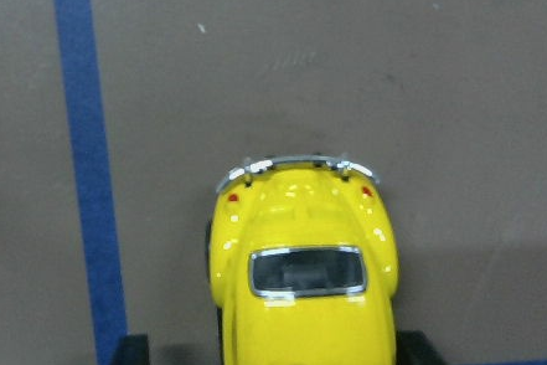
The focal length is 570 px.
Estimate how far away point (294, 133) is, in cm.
15.7
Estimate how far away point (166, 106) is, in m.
0.16
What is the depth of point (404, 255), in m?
0.16
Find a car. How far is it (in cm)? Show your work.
Pixel: (303, 256)
Endpoints: (215, 302), (390, 302)
Apparent span = 390 - 215 = 175 px
Actual span ~ 4.1 cm
Depth = focal length * actual span / apparent span = 570 * 4.1 / 175 = 13.4 cm
